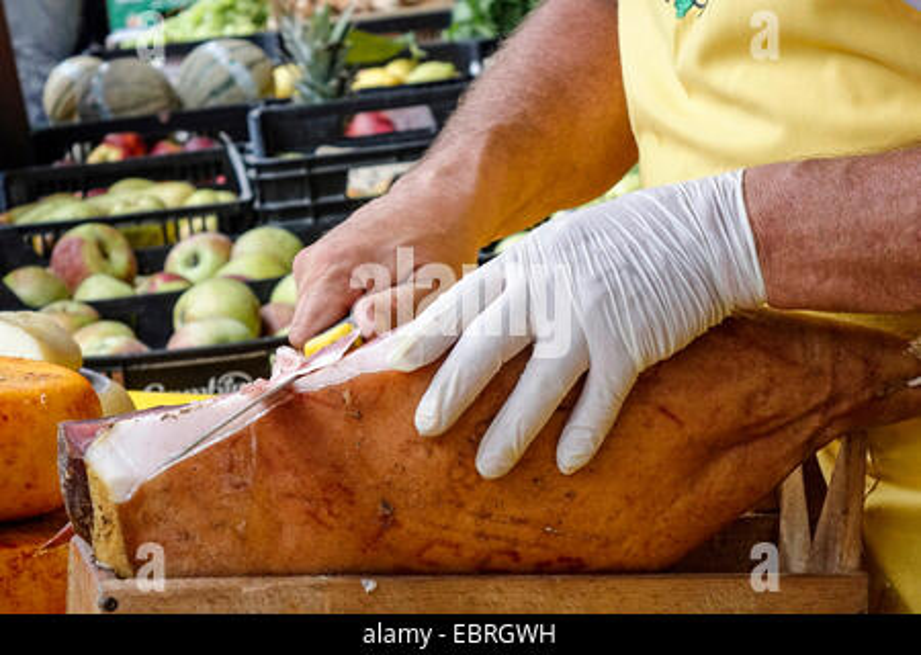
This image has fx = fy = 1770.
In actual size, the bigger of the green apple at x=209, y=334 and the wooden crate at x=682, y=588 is the wooden crate.
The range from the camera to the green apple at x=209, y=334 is 5 ft.
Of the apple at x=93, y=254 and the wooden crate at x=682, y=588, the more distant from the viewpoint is the apple.
